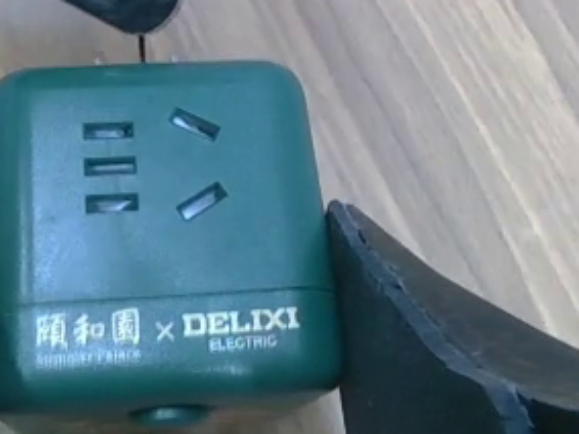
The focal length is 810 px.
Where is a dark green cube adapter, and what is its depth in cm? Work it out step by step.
Position in the image: (158, 281)
Endpoints: (141, 65), (165, 426)
Span in the image = √((165 - 141)² + (426 - 65)²) = 362 px
Actual span ≈ 5.9 cm
Distance = focal length · actual span / span in the image = 810 · 5.9 / 362 = 13.2 cm
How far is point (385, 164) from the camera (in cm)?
19.7
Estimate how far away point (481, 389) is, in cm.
6.9
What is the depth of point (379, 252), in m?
0.117
